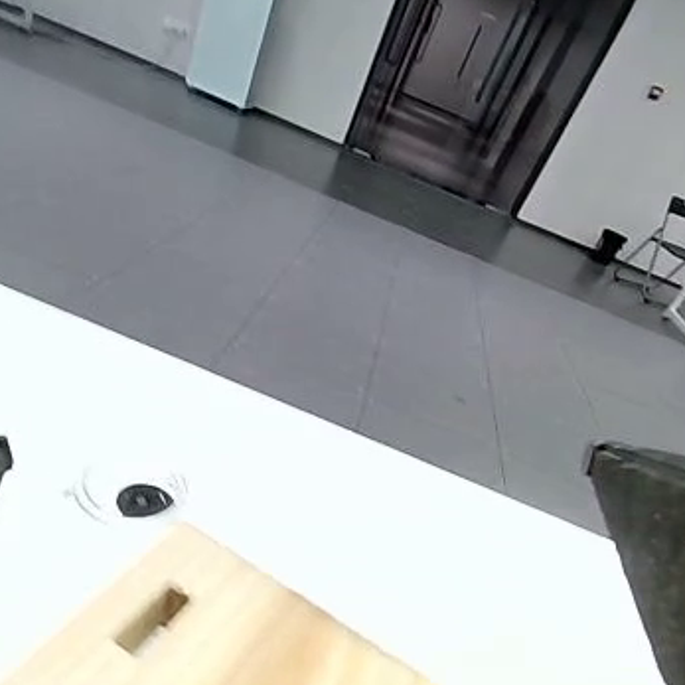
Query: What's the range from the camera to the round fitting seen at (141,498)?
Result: 35.8 cm.
